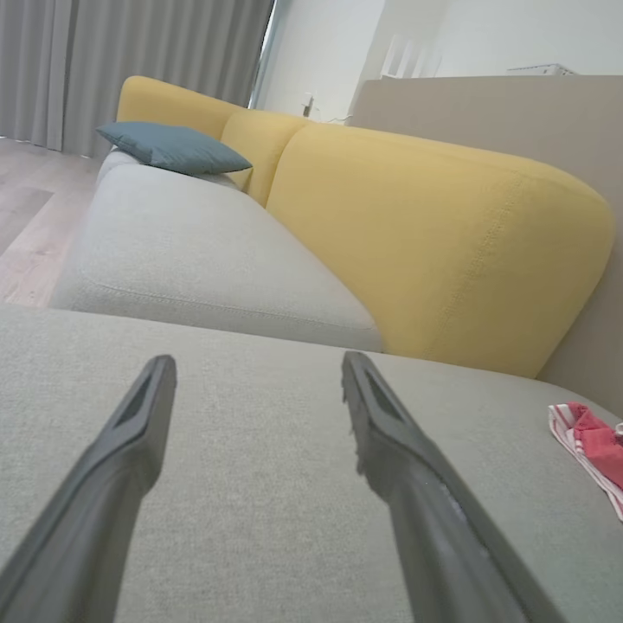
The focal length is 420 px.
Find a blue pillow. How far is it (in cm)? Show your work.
Position in the image: (173, 148)
Edge pixels: (97, 130), (251, 165)
Apparent size = √((251 - 97)² + (165 - 130)²) = 158 px
True size ≈ 65.8 cm
Distance from the camera = focal length · true size / apparent size = 420 · 65.8 / 158 = 174.9 cm
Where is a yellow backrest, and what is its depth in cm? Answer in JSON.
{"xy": [461, 234], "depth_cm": 69.5}
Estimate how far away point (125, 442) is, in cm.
7.8
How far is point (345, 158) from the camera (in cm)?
111.3
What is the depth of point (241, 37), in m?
3.249
